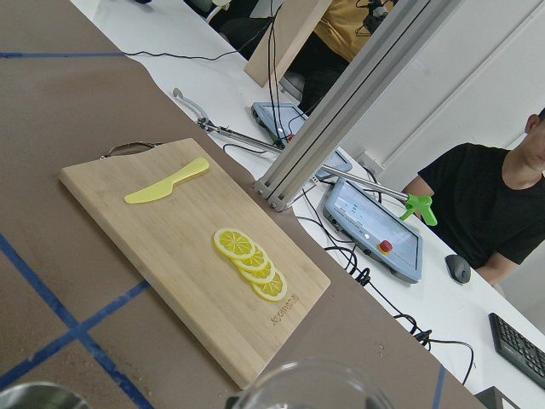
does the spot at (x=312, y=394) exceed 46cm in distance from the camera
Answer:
No
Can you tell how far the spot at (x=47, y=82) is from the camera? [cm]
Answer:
~57.8cm
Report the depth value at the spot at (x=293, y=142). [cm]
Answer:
~61.6cm
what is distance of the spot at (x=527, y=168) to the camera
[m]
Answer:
~1.316m
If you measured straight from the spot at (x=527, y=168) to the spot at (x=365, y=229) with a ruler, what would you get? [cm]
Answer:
~73.2cm
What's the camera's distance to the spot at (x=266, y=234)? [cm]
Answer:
~59.4cm
